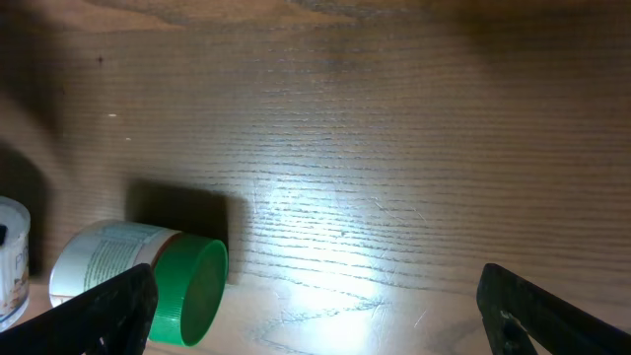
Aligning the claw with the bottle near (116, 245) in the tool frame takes 11.5 cm left and 4.2 cm down.
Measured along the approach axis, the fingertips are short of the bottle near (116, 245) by 7.9 cm.
